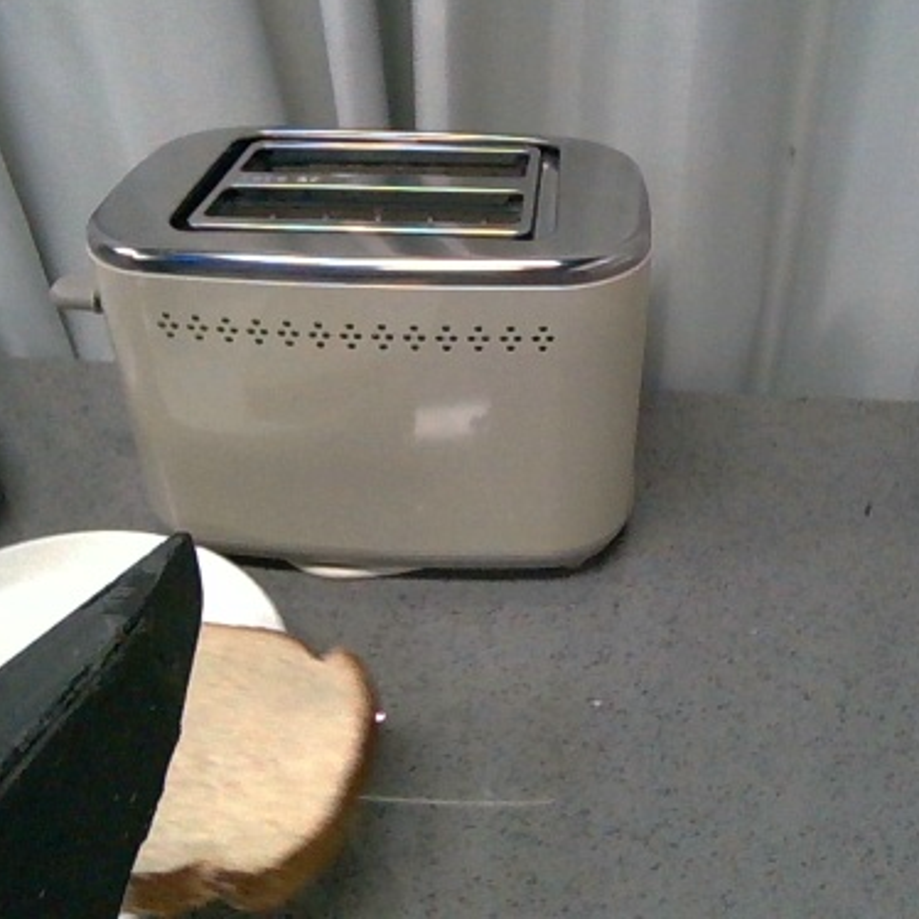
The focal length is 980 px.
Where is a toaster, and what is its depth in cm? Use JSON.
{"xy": [379, 330], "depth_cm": 40.9}
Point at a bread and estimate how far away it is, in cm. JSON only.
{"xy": [269, 770], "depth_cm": 31.6}
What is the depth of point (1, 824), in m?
0.067
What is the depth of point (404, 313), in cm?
40.4
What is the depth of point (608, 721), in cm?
41.9
